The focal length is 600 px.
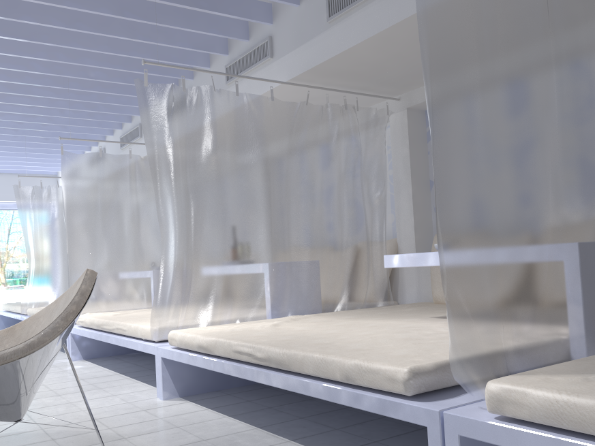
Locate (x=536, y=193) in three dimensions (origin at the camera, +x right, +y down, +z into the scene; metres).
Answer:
(0.77, -0.10, 1.94)

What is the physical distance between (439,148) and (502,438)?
799 millimetres

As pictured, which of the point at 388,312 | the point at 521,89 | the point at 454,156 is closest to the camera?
the point at 454,156

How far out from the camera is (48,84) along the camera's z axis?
18.1 ft

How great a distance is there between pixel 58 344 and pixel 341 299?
236 cm

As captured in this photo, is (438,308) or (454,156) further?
(438,308)

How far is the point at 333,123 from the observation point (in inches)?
170

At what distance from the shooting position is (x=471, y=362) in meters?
1.65

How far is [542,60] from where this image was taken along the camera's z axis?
6.71ft

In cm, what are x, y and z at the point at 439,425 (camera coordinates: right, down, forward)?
(39, 56, 165)

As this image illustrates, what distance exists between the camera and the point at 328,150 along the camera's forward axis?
430 cm

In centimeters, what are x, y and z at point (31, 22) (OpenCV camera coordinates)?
(-179, -135, 415)

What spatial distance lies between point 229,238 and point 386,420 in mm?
1579

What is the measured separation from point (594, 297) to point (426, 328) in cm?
74

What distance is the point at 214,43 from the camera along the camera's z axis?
16.0 feet

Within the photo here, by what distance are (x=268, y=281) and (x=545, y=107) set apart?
2253 mm

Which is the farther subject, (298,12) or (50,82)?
(50,82)

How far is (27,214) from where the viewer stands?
7.30 m

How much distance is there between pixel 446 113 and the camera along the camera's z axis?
176 centimetres

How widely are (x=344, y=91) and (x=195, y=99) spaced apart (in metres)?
1.19

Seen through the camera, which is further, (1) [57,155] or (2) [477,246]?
(1) [57,155]

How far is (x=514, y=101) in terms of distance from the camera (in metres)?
1.96

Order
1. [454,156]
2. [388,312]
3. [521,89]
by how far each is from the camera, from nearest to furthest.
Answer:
[454,156], [521,89], [388,312]
